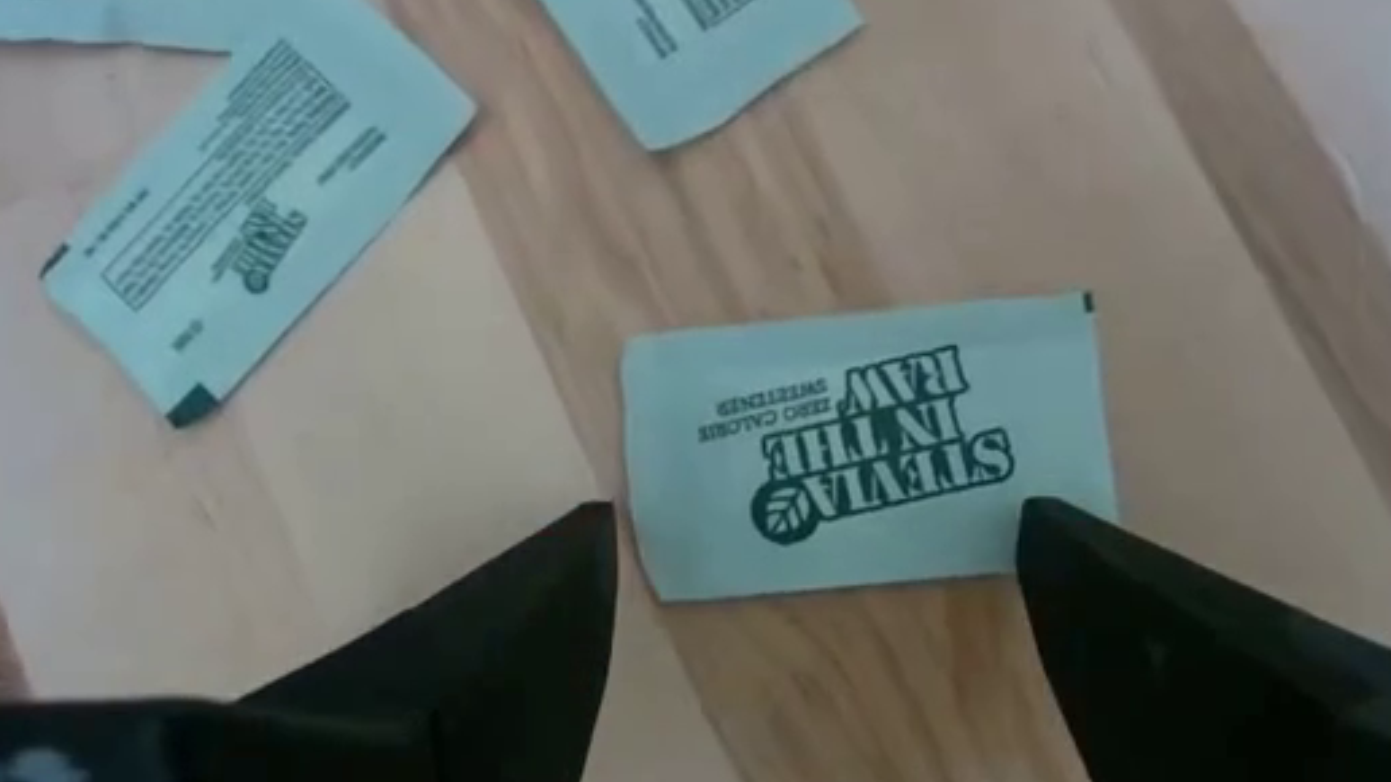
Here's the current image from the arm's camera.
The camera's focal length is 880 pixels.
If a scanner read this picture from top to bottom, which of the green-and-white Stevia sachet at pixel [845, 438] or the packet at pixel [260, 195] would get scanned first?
the packet
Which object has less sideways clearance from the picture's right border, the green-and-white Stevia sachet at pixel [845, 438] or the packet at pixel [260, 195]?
the green-and-white Stevia sachet
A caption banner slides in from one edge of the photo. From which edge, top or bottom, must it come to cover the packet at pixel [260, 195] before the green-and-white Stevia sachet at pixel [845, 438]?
top
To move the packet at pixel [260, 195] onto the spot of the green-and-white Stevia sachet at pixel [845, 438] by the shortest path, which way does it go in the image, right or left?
right
